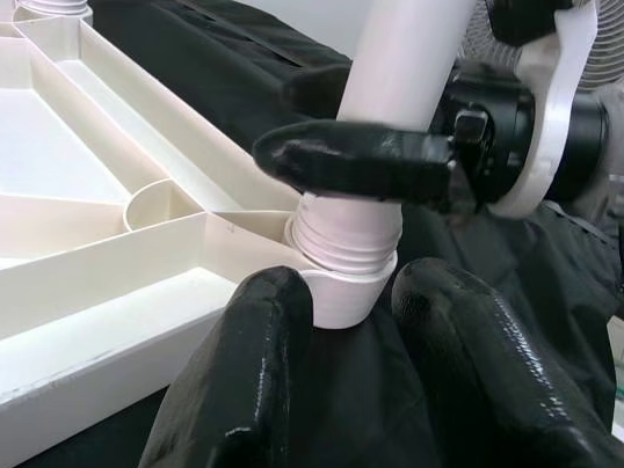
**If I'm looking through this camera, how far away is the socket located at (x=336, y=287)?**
23cm

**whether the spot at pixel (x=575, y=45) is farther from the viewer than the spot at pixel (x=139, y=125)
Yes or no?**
no

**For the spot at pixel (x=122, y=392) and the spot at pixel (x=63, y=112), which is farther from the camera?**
the spot at pixel (x=63, y=112)

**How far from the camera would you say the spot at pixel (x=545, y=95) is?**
16cm

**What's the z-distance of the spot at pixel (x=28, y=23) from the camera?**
37cm

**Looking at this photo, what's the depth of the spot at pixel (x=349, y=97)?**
18cm

